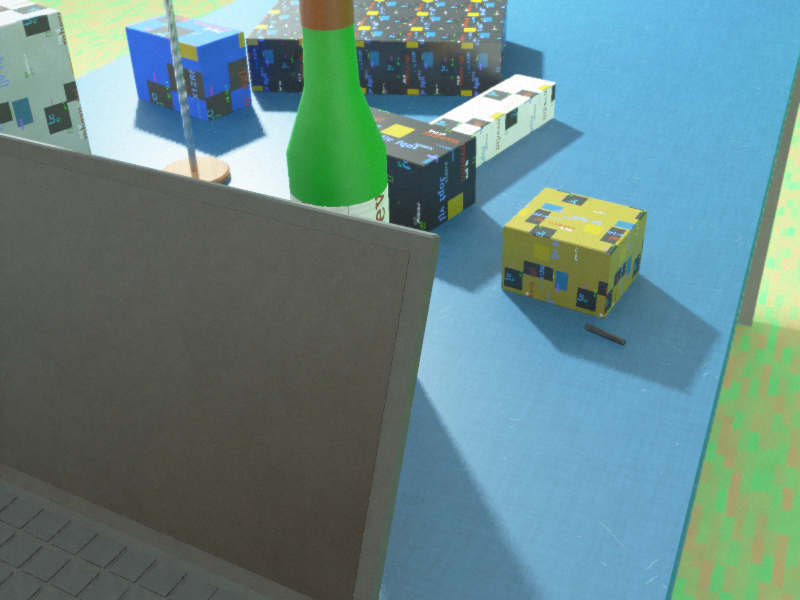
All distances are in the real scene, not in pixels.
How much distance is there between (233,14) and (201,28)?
341mm

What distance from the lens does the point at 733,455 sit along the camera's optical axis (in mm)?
1408

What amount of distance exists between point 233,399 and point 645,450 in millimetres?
243

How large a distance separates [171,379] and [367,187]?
170 mm

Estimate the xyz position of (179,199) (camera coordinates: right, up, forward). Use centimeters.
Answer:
(-10.2, 4.6, 43.3)

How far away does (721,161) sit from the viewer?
85.7 cm

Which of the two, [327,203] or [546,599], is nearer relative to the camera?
[546,599]

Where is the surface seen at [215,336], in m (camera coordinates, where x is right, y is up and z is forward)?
(-0.085, -0.017, 0.433)

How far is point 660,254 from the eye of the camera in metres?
0.720

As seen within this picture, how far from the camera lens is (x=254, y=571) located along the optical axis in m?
0.440

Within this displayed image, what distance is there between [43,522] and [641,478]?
1.043ft

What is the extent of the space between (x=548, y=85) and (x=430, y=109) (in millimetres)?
128

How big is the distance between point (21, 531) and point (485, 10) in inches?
31.52

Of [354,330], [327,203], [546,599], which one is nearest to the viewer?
[354,330]

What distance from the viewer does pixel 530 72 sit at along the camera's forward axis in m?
1.070

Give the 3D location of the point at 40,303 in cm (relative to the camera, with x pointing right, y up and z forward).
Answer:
(-18.4, -0.2, 48.1)

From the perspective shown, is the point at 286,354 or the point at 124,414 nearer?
the point at 286,354

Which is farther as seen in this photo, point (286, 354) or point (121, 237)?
point (121, 237)

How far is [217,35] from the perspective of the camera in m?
0.954

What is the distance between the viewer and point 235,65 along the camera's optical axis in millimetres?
971

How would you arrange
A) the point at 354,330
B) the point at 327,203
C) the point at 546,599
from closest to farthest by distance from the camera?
the point at 354,330
the point at 546,599
the point at 327,203

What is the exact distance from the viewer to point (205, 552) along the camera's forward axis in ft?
1.486

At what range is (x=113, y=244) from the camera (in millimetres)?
454
